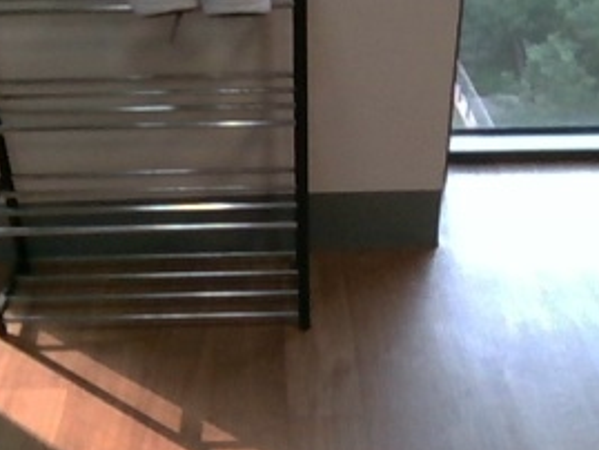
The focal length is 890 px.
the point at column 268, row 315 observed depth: 1.37 m.
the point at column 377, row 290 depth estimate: 1.43 m.
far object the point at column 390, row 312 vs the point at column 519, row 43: The point at column 519, row 43.
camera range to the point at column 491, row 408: 1.18 m.
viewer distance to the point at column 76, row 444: 1.12 m.
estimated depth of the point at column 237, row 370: 1.25 m.
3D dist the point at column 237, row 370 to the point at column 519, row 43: 0.95 m.
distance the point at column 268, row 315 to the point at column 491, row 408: 0.37 m.
